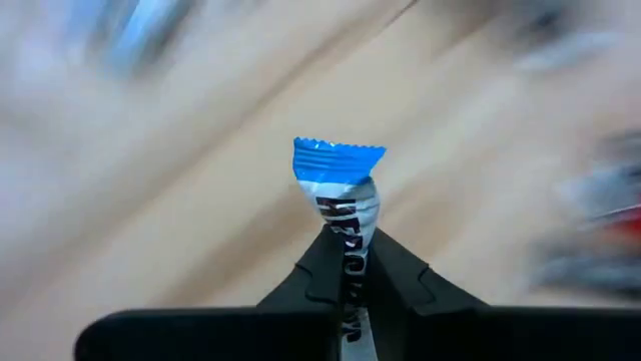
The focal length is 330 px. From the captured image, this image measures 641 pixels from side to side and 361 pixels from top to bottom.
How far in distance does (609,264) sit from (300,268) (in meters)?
0.195

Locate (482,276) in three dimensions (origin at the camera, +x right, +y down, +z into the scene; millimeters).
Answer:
(90, 53, 183)

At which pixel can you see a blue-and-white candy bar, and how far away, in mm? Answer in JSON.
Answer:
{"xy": [341, 186], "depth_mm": 90}

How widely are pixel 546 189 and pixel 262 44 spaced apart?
0.206m

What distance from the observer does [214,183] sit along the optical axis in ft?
0.652

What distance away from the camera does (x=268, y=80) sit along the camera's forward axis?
0.217 meters

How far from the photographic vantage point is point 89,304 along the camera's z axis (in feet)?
0.593

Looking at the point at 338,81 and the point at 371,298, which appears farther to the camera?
the point at 338,81

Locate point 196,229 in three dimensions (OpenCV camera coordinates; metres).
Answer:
(-0.075, 0.027, 0.191)

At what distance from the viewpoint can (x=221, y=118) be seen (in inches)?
8.27

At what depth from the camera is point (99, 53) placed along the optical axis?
22.0 centimetres

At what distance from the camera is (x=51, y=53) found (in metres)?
0.222

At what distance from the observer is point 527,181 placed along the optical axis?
0.650 ft

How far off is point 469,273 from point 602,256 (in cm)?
7.5

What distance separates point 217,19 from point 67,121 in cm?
12.1

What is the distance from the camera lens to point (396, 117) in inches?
8.26

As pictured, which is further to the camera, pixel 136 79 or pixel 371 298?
pixel 136 79

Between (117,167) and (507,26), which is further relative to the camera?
(507,26)
